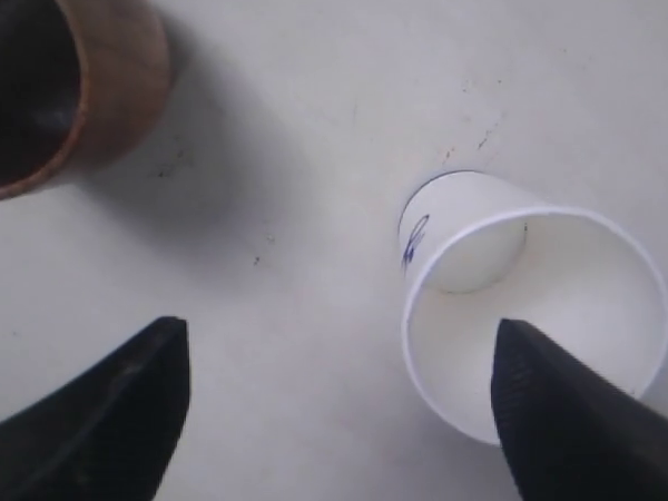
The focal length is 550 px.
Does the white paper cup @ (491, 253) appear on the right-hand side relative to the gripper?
yes
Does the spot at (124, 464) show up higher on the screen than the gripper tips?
No.
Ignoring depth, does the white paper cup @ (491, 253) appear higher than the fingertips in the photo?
Yes.
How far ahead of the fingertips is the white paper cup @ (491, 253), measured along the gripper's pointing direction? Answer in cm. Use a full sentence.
Looking down the gripper's axis, the fingertips are behind the white paper cup @ (491, 253) by 10.2 cm.
